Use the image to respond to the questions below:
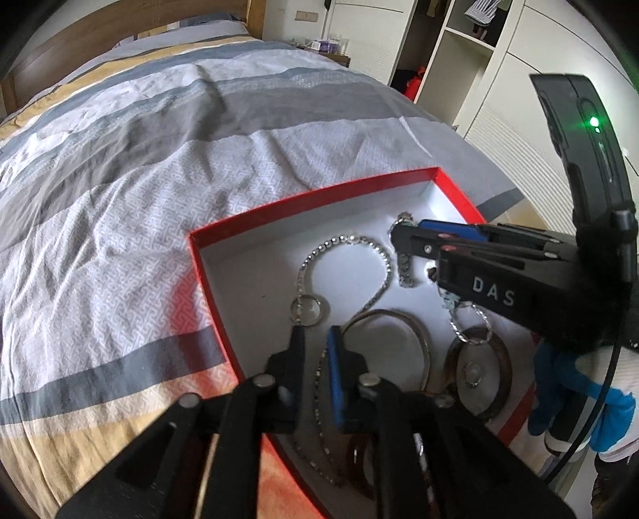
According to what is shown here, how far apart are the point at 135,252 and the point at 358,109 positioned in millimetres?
333

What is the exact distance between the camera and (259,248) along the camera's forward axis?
0.16 m

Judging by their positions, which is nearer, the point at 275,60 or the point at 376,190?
the point at 376,190

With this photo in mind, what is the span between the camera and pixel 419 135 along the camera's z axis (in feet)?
0.94

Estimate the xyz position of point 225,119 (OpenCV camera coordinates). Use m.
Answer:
(-0.110, -0.179, 0.241)

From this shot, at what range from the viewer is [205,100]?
0.26 metres

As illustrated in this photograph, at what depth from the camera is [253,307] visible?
142mm

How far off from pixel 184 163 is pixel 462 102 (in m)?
1.63

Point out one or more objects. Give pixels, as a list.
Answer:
- key ring [309, 309]
- beaded chain [351, 239]

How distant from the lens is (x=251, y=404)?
64mm

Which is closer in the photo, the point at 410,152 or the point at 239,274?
the point at 239,274

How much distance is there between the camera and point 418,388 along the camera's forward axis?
0.437 ft

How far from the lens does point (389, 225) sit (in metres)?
0.19

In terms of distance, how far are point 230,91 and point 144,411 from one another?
16.64 inches

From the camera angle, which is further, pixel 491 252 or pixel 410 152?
pixel 410 152

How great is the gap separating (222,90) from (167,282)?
344mm

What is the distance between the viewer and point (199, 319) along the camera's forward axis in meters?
0.13

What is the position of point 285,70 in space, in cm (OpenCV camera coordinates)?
(-6.5, -41.6, 38.8)
